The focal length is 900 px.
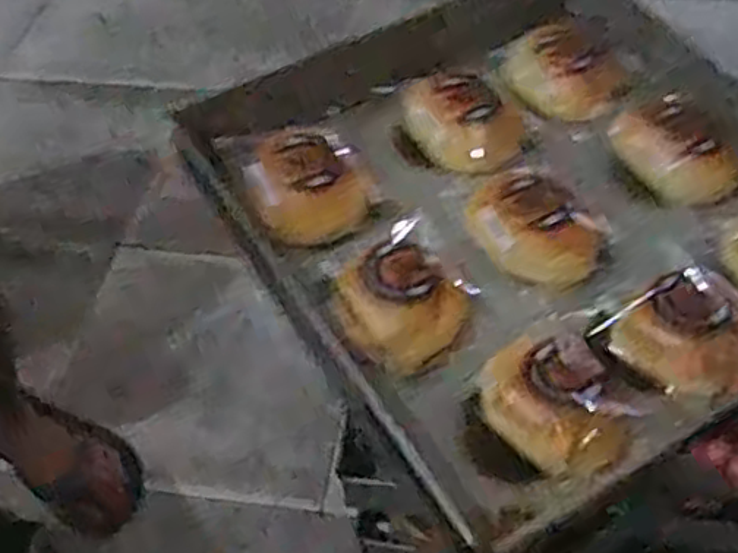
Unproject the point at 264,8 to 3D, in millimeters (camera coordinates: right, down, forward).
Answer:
(-233, -599, 2003)

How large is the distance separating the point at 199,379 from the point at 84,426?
177 millimetres

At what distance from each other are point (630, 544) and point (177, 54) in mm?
1457

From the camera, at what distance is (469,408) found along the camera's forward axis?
1.958 feet

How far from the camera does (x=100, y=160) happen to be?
1.536 m

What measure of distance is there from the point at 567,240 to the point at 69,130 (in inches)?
45.88

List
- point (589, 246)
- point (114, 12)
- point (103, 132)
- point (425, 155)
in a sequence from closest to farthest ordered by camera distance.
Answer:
point (589, 246)
point (425, 155)
point (103, 132)
point (114, 12)

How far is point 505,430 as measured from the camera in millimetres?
571

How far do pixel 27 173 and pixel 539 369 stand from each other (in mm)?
1233

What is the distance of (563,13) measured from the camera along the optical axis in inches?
31.30

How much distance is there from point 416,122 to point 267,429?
589 millimetres

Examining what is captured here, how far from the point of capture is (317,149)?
681 mm

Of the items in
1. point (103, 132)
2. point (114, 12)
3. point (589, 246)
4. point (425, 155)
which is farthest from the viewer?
point (114, 12)

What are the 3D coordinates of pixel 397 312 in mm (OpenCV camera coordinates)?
(19, 24, 605)

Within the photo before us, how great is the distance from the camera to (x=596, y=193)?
2.426 feet

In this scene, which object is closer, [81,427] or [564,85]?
[564,85]

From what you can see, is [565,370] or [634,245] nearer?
[565,370]

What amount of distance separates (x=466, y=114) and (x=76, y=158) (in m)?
1.024

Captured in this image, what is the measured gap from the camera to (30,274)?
1.485 metres

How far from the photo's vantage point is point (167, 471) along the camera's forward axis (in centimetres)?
113.0

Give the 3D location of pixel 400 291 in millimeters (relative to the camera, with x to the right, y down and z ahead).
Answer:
(22, 10, 612)

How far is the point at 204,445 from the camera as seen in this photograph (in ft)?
3.841

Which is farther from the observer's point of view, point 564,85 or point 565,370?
point 564,85
